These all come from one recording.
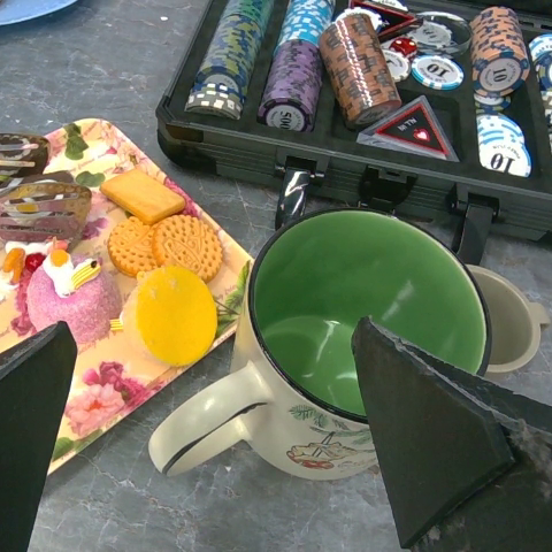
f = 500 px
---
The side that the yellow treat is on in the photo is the left.
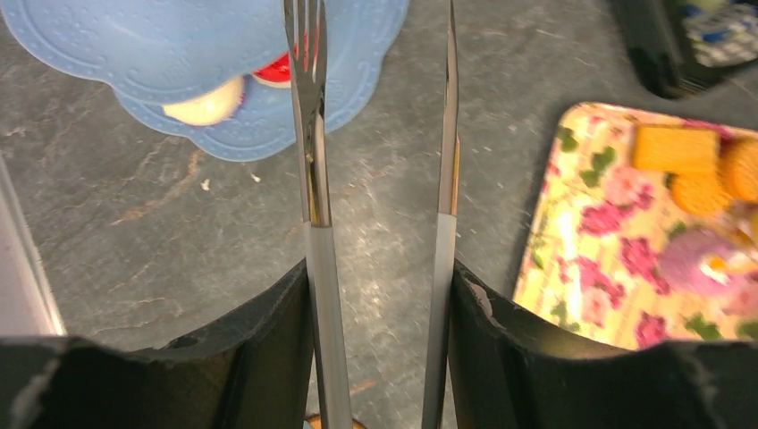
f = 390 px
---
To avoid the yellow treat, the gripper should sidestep left.
